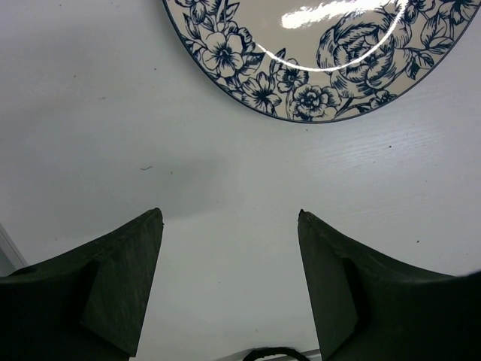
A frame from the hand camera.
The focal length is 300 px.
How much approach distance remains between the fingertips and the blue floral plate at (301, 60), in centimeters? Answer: 12.2
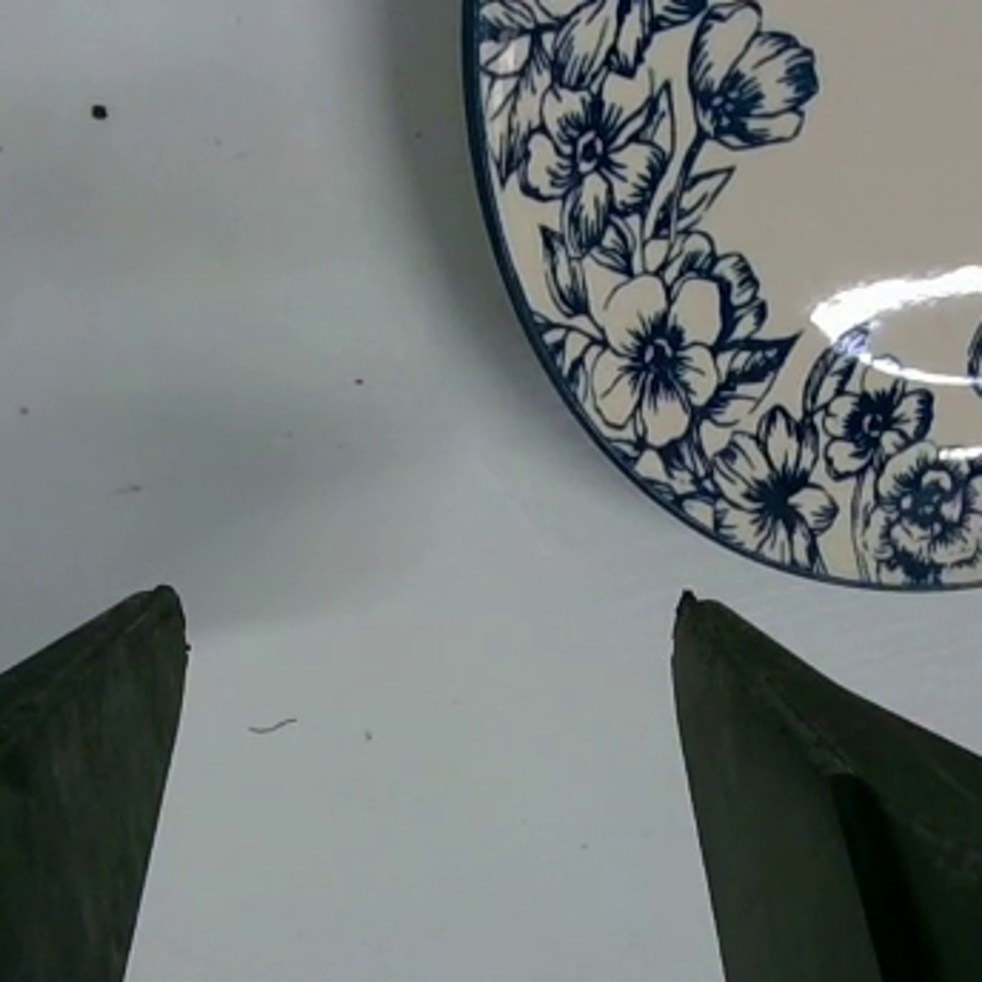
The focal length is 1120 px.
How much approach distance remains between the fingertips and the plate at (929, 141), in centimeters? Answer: 9.0
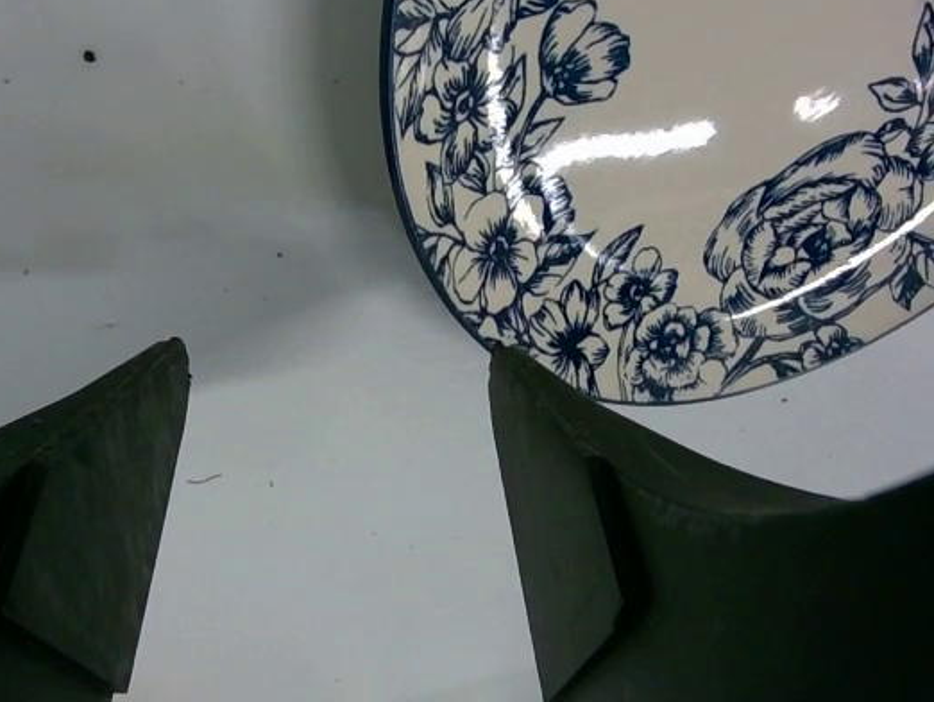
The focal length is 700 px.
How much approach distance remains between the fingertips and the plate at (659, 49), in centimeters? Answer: 6.0
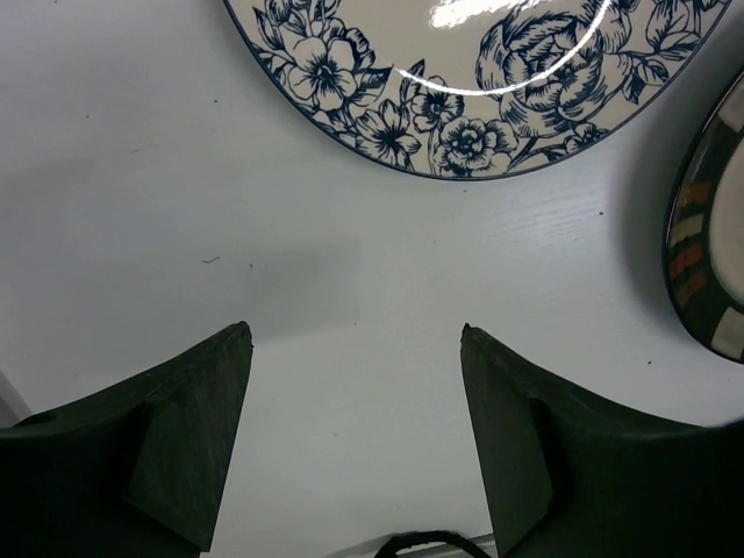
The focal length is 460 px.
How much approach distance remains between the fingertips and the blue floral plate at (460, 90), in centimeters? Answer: 11.5
